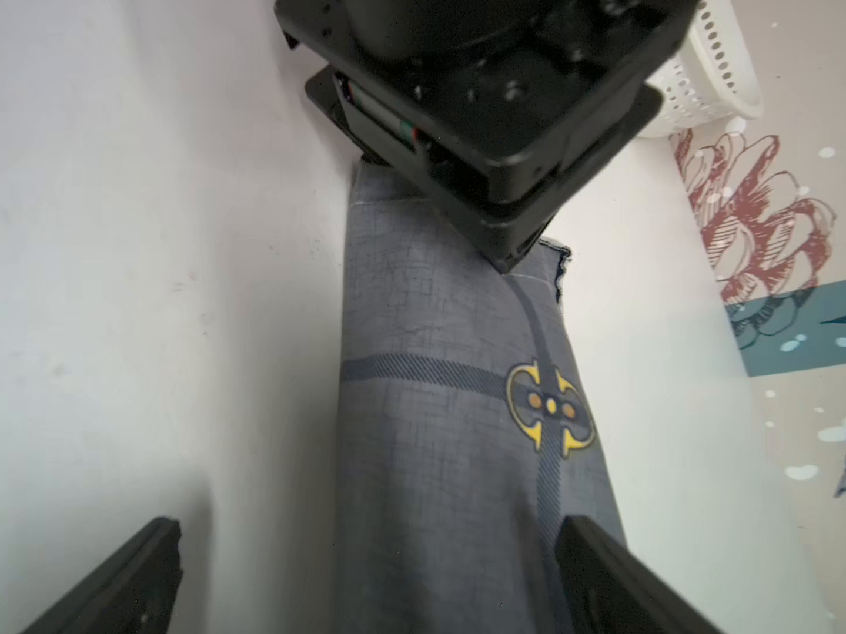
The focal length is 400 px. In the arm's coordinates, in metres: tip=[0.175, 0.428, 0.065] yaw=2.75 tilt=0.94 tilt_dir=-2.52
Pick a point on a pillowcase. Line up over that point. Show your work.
Pillowcase: pixel (443, 388)
Spot straight below the gripper: (278, 505)
Gap right in the image ≈ 0.033 m
Gap up in the image ≈ 0.035 m
Image right, in the arm's axes = (cos(yaw), sin(yaw)) = (cos(2.75), sin(2.75)) = (-0.924, 0.382)
Image up, in the arm's axes = (-sin(yaw), cos(yaw)) = (-0.382, -0.924)
Move = gap right · image right + gap up · image up = 0.033 · (-0.924, 0.382) + 0.035 · (-0.382, -0.924) = (-0.044, -0.020) m
Goal = tip + move = (0.175, 0.428) + (-0.044, -0.020) = (0.131, 0.408) m
Length of the move = √((-0.044)² + (-0.020)²) = 0.048 m
Lined up already (within 0.02 m)? 0.048 ≥ 0.02, so no
